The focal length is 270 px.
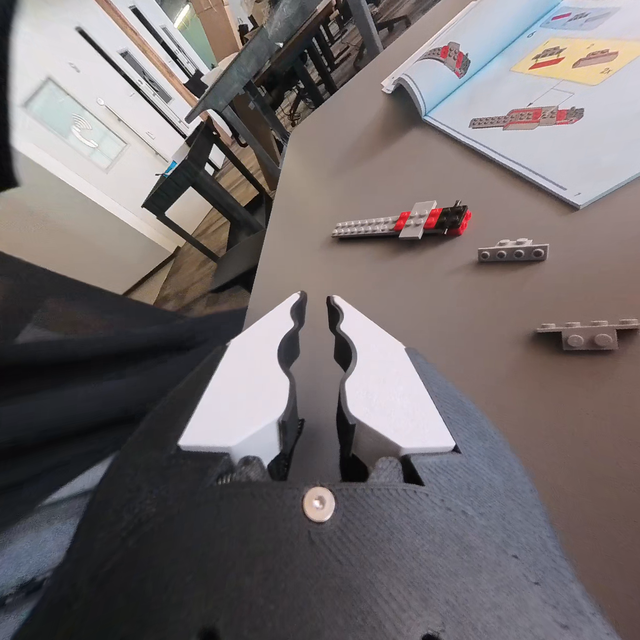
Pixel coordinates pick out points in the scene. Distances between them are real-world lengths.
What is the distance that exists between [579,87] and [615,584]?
26.4 centimetres

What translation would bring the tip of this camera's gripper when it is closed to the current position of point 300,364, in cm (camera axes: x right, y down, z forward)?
(-1.4, 5.0, 5.9)

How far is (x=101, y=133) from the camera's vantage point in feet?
11.582

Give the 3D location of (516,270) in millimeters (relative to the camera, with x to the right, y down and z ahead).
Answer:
(107, -27, 146)

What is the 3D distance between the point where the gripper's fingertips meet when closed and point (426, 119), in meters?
0.237

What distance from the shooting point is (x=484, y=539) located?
0.047m

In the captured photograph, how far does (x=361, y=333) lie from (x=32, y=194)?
4589mm

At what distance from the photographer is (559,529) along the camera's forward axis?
95mm

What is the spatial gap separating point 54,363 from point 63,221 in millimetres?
4395

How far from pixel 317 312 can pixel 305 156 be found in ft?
1.037

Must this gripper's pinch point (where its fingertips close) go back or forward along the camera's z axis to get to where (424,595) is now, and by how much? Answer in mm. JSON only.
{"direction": "back", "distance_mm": 112}

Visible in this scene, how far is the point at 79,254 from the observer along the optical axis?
3.500 meters

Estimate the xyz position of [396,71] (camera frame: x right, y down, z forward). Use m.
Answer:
(0.105, -0.342, 0.369)

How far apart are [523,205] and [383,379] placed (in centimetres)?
15.6

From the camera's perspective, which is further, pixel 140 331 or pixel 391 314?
pixel 140 331

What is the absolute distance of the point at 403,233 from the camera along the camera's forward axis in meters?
0.198

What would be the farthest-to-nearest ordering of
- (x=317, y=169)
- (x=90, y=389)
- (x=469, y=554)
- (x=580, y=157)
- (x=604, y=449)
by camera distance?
(x=317, y=169) > (x=90, y=389) > (x=580, y=157) > (x=604, y=449) > (x=469, y=554)

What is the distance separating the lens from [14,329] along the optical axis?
0.796 ft

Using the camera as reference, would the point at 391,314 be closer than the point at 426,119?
Yes

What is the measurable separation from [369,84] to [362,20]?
1401 millimetres

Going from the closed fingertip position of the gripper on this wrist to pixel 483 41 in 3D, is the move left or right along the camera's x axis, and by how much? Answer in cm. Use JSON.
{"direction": "right", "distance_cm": 14.2}

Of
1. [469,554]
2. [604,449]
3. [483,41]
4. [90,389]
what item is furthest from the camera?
[483,41]

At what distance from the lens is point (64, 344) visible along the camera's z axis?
21.0 cm

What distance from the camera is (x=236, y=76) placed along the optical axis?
4.817 ft

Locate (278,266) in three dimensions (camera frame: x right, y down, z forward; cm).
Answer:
(-4.8, -6.2, 31.0)

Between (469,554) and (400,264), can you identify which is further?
(400,264)

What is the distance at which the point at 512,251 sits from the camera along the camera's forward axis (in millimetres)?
147
